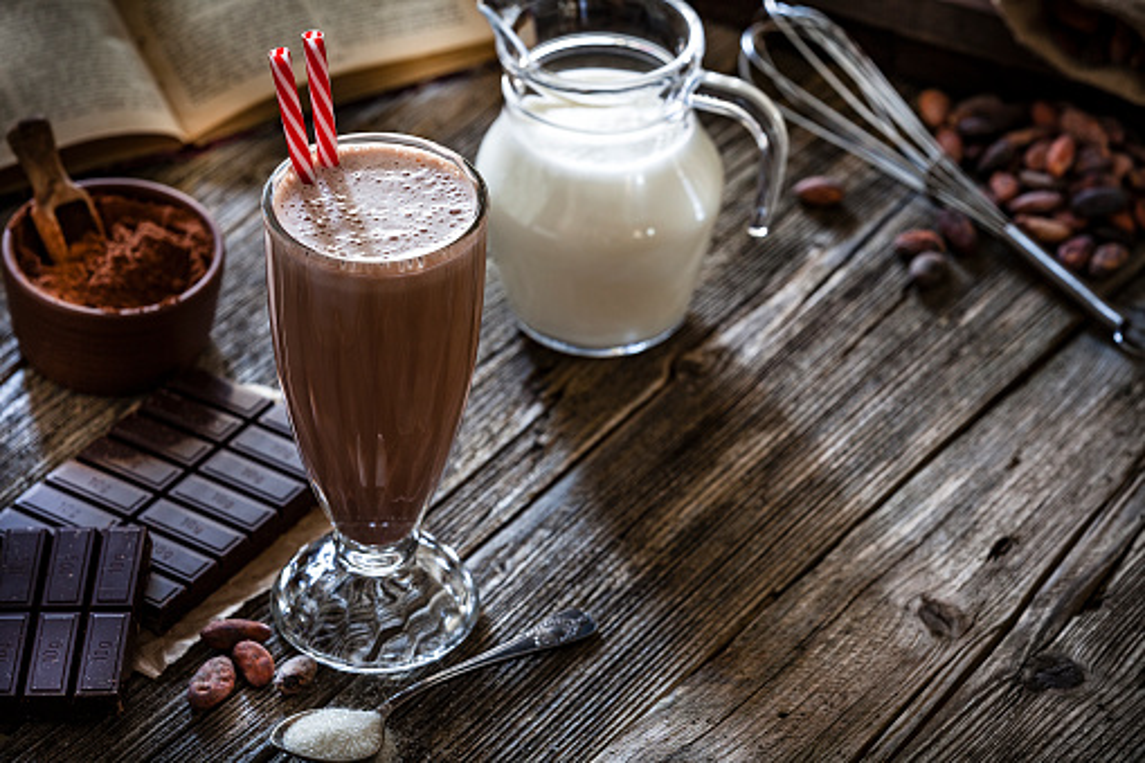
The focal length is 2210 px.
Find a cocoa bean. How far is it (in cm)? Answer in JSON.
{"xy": [232, 633], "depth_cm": 77.9}
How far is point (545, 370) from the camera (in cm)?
90.3
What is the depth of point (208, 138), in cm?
99.8
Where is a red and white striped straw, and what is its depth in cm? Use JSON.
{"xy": [291, 113], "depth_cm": 70.0}
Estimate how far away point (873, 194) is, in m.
1.002
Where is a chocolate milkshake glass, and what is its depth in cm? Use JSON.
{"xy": [376, 388], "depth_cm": 72.8}
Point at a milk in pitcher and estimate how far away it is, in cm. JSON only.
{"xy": [599, 214], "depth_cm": 84.8}
